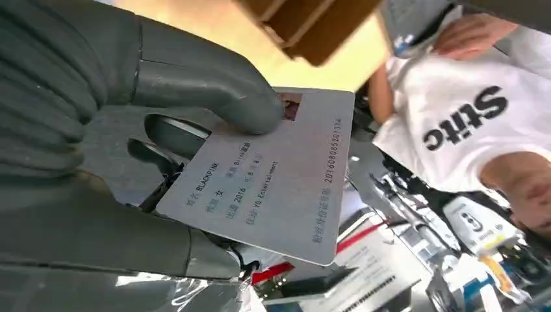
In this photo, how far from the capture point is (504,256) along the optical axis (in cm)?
120.6

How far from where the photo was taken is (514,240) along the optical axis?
1174 millimetres

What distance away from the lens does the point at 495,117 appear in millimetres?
657

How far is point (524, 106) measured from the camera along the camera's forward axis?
0.628 meters

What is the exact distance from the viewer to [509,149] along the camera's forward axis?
2.070ft

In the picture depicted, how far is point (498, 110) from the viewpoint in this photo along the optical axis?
0.654 meters
